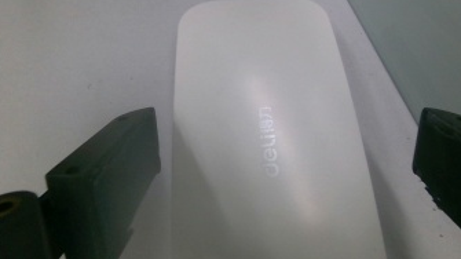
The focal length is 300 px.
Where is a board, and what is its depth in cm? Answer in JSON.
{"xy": [450, 19], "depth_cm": 11.2}
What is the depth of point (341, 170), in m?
0.104
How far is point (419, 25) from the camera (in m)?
0.123
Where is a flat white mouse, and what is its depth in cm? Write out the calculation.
Position in the image: (258, 75)
Edge pixels: (174, 132), (359, 132)
Span in pixels = 359 − 174 = 185 px
Actual span ≈ 6.8 cm
Distance = focal length × actual span ÷ span in pixels = 300 × 6.8 ÷ 185 = 11.0 cm
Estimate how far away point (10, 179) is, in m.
0.120
